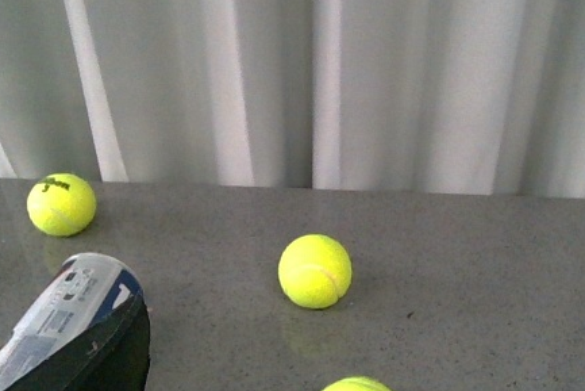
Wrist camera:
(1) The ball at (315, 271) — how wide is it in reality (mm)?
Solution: About 66 mm, judging by the image.
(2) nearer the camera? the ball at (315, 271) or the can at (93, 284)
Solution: The can is in front.
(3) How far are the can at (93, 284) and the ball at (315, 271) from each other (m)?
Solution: Somewhere around 0.180 m.
